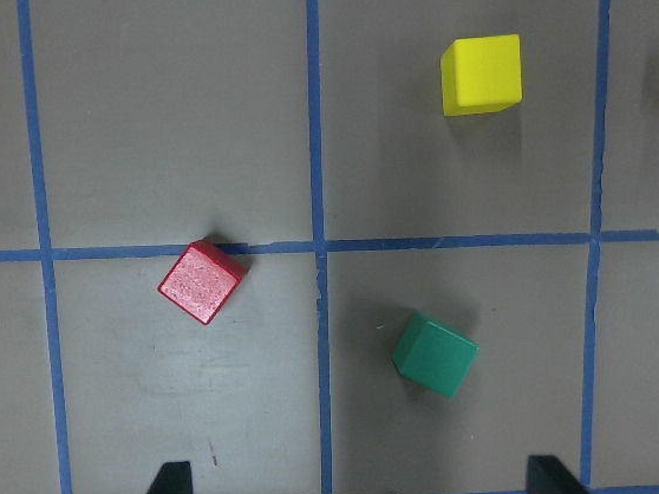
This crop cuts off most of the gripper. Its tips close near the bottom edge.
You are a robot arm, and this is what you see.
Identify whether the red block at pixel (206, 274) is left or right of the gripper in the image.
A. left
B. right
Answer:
A. left
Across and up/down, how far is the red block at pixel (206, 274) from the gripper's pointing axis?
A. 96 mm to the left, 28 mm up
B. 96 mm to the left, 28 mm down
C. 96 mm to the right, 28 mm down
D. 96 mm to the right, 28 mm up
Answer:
A. 96 mm to the left, 28 mm up
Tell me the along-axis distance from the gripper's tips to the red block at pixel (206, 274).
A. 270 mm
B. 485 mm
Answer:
A. 270 mm
